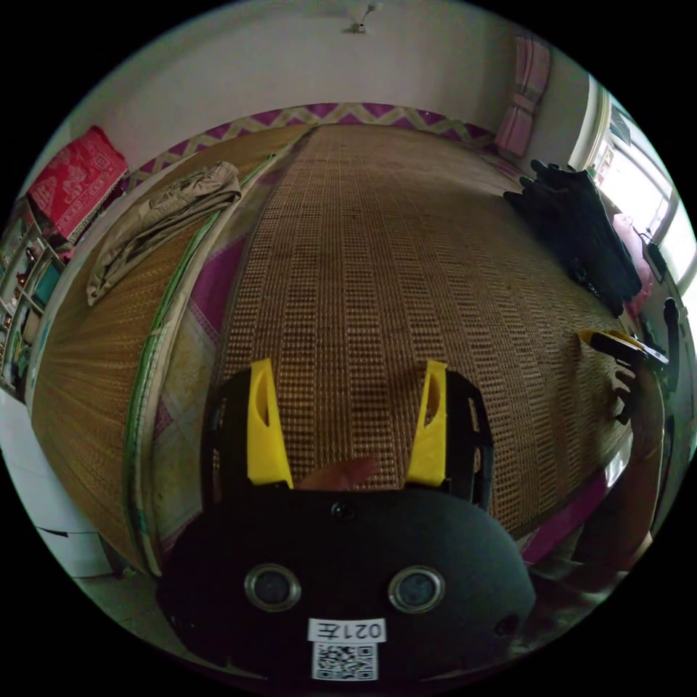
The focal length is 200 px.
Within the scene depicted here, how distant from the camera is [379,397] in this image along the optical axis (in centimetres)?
15.0

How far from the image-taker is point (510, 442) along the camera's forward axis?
0.446 ft

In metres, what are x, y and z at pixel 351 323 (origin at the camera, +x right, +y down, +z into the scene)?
(-0.001, -0.028, 0.174)

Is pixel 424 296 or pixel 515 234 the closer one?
pixel 424 296

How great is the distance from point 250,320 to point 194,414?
0.099m

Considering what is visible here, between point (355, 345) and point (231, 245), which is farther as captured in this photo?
point (231, 245)

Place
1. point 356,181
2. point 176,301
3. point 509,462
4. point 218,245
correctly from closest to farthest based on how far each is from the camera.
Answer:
point 509,462 < point 176,301 < point 218,245 < point 356,181

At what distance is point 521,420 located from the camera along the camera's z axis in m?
0.143

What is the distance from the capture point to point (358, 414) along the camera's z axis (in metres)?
0.145

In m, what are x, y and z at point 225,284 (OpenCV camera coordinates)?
(-0.146, -0.082, 0.202)

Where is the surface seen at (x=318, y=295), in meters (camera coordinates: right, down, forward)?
(-0.032, -0.056, 0.184)

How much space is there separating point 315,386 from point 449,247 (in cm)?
23.1

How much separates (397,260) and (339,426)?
6.99 inches

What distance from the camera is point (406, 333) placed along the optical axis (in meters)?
0.172

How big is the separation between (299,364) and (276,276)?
100 mm

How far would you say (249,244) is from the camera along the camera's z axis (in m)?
0.213

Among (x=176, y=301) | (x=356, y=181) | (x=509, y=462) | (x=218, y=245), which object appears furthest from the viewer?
(x=356, y=181)

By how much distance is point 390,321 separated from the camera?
17.7 cm

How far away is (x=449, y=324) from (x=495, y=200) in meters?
0.425

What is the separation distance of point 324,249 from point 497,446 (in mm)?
256

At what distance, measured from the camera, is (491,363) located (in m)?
0.164

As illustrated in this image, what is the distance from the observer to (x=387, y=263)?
0.205 meters
